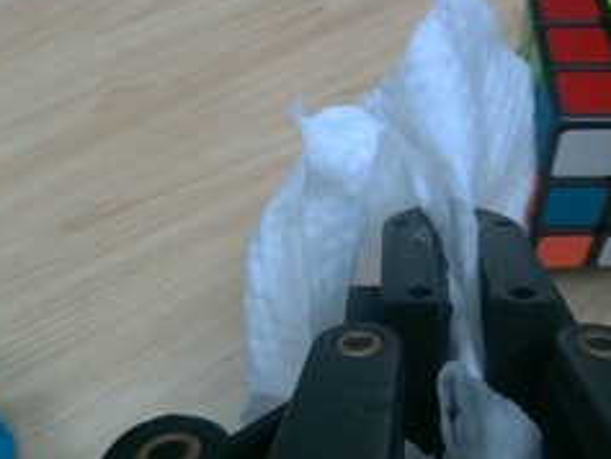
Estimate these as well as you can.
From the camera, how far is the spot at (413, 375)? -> approx. 80 mm
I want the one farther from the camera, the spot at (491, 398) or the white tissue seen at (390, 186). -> the white tissue seen at (390, 186)
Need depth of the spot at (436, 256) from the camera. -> approx. 89 mm
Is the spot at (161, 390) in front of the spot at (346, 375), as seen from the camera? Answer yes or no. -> no
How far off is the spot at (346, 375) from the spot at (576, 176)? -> approx. 83 mm
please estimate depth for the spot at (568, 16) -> approx. 136 mm
